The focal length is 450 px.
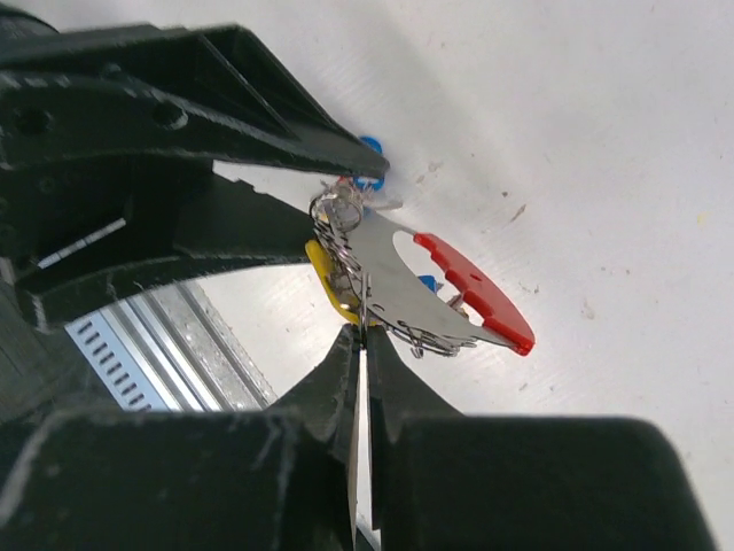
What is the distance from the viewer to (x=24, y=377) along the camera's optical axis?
1209 millimetres

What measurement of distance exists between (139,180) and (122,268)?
1.45 inches

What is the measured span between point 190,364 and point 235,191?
219 millimetres

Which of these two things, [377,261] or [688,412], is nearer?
[377,261]

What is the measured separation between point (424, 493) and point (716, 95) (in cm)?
36.4

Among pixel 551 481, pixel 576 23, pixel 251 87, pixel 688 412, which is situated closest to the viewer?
pixel 551 481

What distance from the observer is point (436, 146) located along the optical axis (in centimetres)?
31.6

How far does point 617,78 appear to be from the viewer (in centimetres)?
29.4

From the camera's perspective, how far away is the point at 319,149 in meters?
0.158

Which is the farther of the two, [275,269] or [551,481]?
[275,269]

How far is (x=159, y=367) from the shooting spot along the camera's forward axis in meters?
0.373

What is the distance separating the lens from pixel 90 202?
155 mm

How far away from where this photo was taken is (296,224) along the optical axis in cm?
19.7

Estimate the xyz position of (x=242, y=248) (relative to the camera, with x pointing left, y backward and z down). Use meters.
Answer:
(0.050, -0.176, -0.012)

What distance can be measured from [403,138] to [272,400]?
229mm

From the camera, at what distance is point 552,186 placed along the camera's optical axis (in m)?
0.309

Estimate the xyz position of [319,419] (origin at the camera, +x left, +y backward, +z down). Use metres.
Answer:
(0.008, -0.071, 0.023)
